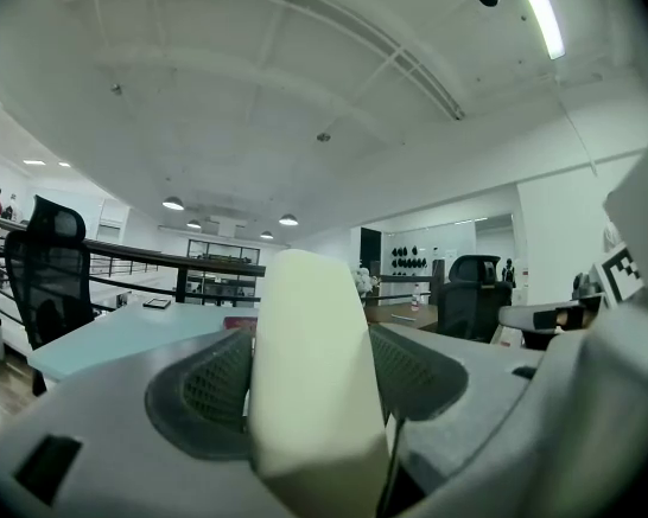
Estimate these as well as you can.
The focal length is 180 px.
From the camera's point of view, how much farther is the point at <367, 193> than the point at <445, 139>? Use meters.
by 1.37 m
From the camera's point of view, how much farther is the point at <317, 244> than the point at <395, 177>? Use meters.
by 2.78 m
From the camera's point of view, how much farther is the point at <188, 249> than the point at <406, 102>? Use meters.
by 3.59 m
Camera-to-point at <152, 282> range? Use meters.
Its depth is about 4.73 m.
